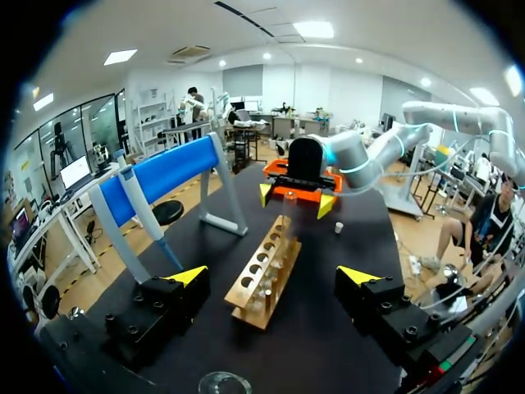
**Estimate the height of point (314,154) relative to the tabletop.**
About 24.3 cm

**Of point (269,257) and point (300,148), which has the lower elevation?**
Point (269,257)

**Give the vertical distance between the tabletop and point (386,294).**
About 27.1 cm

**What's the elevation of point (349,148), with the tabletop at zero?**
About 24.8 cm

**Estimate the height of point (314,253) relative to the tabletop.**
About 0.0 cm

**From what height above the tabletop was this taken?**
About 33.7 cm

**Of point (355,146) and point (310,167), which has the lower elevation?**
Point (310,167)

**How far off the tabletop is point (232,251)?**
About 0.0 cm

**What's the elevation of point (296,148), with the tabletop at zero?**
About 25.0 cm

